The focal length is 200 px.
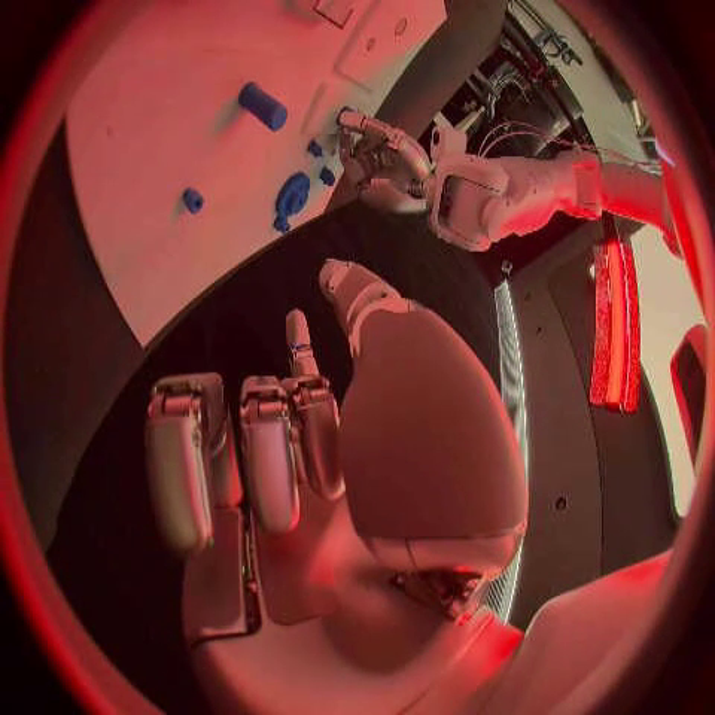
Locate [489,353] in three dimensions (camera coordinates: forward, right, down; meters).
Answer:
(1.548, 1.218, -0.024)

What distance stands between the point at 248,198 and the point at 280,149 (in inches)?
2.25

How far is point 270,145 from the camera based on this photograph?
0.15 meters

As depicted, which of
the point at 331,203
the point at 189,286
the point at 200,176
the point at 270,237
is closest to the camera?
the point at 200,176

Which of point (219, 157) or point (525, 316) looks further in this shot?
point (525, 316)

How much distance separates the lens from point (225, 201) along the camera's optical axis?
0.15m

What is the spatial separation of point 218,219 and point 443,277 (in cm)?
158.0

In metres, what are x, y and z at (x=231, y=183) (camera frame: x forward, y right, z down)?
(0.144, -0.115, -0.132)

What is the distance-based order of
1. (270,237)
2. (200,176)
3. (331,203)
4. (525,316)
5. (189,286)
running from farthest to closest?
(525,316) > (331,203) > (270,237) > (189,286) > (200,176)

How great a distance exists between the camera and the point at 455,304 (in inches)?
55.80

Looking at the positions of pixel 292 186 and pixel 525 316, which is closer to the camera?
pixel 292 186

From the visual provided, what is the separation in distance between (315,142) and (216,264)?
17.9cm

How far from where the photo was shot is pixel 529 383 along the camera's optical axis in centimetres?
129.5

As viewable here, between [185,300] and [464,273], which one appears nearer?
[185,300]

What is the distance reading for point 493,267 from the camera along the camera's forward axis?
2.10 metres

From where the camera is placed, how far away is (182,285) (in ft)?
0.57

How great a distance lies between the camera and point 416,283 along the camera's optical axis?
3.864ft

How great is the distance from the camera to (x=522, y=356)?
146.9 cm

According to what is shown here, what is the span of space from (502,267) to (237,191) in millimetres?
2853

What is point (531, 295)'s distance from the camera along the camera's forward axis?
1.67 m

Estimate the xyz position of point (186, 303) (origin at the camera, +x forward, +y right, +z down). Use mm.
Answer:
(200, -209, -55)

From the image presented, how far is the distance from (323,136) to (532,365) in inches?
78.78

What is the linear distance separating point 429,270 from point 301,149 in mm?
1337
